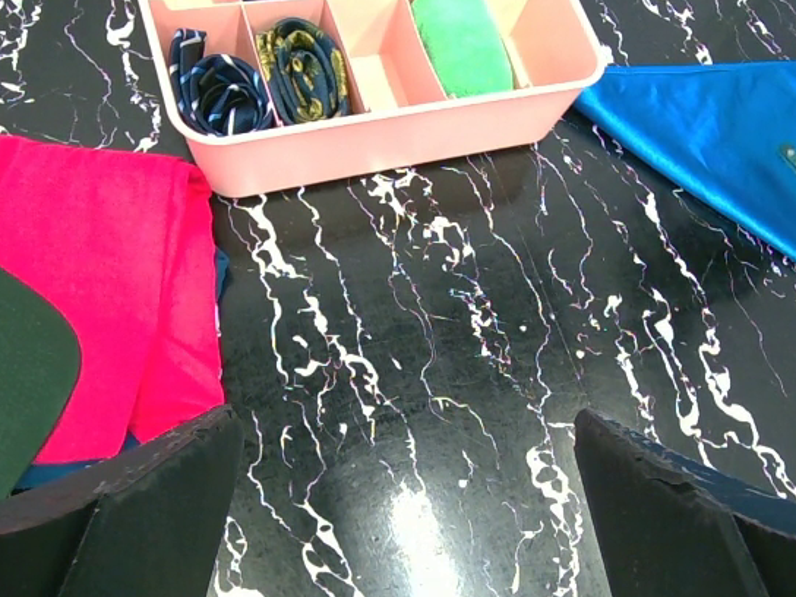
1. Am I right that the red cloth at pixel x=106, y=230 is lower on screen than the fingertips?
No.
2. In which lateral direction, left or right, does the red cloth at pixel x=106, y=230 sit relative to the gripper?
Confirmed: left.
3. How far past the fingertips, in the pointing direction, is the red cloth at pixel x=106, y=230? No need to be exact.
Close to 21 centimetres.
